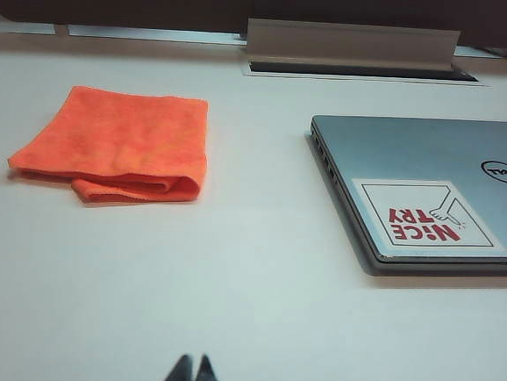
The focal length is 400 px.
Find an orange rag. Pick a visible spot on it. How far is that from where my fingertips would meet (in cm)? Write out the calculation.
Where the fingertips would meet: at (194, 371), depth ~ 9.5 cm
Orange rag: at (122, 149), depth ~ 37.7 cm
Forward = object depth - fingertip depth = 37.7 - 9.5 = 28.2 cm
Right of the fingertips ~ -9.6 cm
Down from the fingertips ~ -9.7 cm
Total distance = sqrt(forward**2 + right**2 + down**2) = sqrt(28.2**2 + (-9.6)**2 + (-9.7)**2) = 31.3 cm
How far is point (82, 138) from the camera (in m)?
0.39
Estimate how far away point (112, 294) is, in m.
0.26
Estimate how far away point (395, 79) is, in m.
0.63
